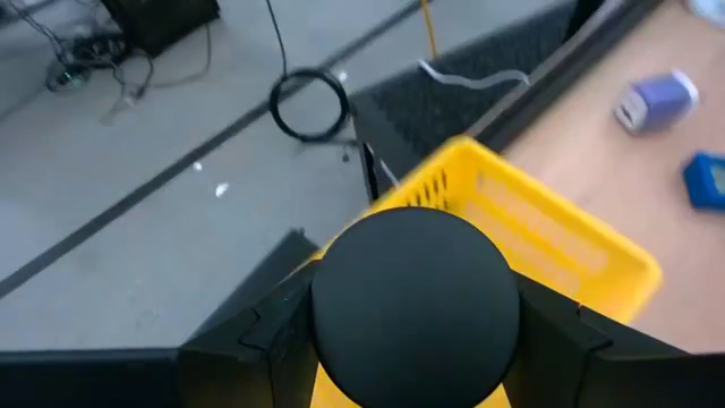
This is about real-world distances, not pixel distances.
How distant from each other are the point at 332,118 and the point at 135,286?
2.996ft

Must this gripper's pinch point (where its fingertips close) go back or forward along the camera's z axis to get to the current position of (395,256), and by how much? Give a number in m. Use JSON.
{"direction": "back", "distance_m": 0.030}

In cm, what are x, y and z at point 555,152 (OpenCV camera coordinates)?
(13.4, -3.9, 25.8)

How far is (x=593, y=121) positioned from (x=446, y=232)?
25.0 cm

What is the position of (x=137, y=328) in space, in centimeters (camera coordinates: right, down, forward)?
(-68.9, 36.4, 110.0)

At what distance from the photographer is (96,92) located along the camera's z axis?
5.756 ft

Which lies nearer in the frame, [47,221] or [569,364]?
[569,364]

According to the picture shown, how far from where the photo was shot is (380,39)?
1.743 metres

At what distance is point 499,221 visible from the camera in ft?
0.703

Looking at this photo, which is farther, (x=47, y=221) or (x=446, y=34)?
(x=446, y=34)

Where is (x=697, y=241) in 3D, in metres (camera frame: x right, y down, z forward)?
(0.195, 0.020, 0.213)

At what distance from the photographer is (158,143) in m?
1.522

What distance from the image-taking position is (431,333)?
74mm

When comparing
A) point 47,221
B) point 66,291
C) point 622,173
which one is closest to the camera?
point 622,173

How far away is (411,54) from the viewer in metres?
1.655

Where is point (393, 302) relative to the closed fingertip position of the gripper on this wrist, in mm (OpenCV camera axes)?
(-4, 1, -33)

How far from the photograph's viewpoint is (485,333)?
74 mm

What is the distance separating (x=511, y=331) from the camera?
0.075 metres

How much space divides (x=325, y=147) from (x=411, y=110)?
77.2 centimetres

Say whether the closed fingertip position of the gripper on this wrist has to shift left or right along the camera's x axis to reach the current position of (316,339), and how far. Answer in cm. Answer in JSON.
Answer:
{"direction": "left", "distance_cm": 2.0}

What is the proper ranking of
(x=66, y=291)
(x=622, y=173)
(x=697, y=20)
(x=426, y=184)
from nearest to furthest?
(x=426, y=184) → (x=622, y=173) → (x=697, y=20) → (x=66, y=291)

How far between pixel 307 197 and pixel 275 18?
1178mm

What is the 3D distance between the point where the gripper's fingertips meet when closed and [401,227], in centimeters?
3.1

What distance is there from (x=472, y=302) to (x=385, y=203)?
0.361 feet

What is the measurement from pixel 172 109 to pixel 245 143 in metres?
0.455

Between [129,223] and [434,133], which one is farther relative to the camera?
[129,223]

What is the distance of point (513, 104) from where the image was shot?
0.265m
